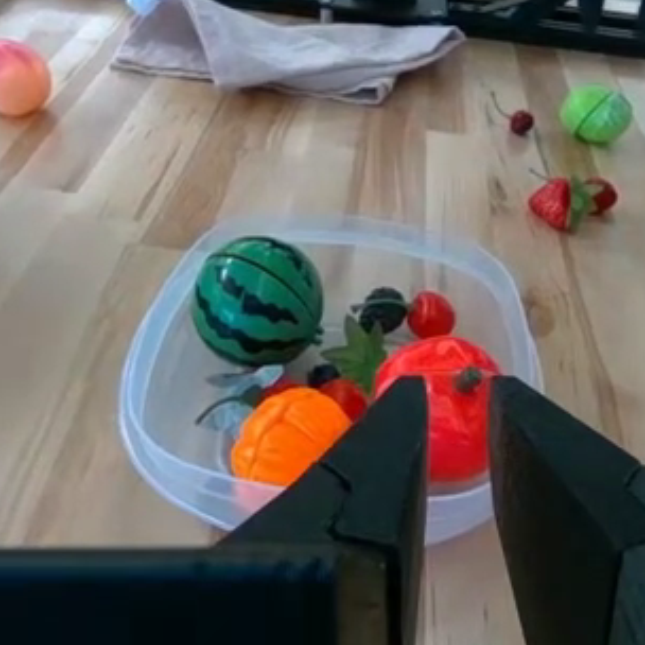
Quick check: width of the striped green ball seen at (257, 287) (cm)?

Roughly 5.9 cm.

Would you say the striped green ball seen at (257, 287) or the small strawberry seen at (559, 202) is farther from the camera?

The small strawberry.

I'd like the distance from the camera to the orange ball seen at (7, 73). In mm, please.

Roughly 482 mm.

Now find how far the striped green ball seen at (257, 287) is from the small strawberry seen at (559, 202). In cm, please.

Roughly 23.4 cm.

